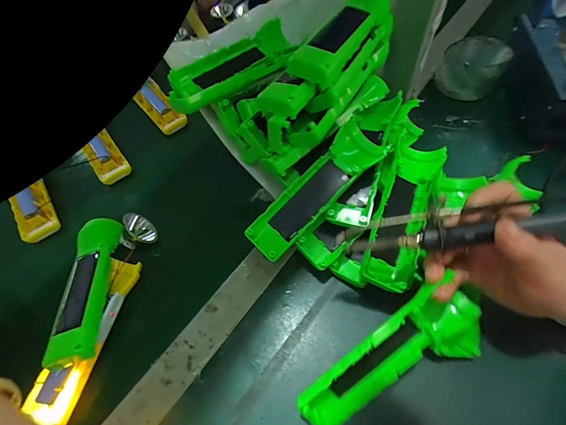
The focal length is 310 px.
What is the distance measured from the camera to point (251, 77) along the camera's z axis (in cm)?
34.2

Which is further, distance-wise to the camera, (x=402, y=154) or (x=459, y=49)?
(x=459, y=49)

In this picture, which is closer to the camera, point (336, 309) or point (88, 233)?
point (336, 309)

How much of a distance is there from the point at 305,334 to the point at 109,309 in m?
0.196

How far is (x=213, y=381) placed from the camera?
0.959 feet

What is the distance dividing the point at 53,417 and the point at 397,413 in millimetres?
301

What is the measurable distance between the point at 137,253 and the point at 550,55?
1.771 ft

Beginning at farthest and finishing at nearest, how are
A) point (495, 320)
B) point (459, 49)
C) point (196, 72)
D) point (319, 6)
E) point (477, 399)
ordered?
point (459, 49)
point (319, 6)
point (196, 72)
point (495, 320)
point (477, 399)

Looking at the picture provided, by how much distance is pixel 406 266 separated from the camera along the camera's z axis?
28.6 cm

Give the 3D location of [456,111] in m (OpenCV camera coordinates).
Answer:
(0.264, -0.153, 0.474)

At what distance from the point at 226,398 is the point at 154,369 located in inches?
2.95

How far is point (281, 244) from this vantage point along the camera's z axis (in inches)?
12.20

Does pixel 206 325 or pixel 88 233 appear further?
pixel 88 233

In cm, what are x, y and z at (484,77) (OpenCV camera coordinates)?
(26.6, -17.8, 41.4)

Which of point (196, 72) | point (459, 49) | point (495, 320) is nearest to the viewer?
point (495, 320)

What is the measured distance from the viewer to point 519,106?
0.412 m

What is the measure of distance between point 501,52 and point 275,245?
0.410m

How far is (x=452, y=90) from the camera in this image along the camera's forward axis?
0.444m

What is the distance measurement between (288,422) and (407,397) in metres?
0.108

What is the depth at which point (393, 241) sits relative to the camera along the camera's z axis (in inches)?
9.45

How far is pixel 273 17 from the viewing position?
36.7 cm

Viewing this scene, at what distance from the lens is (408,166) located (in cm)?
33.8

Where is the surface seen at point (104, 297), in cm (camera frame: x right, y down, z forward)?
(-17.9, 8.5, 31.4)
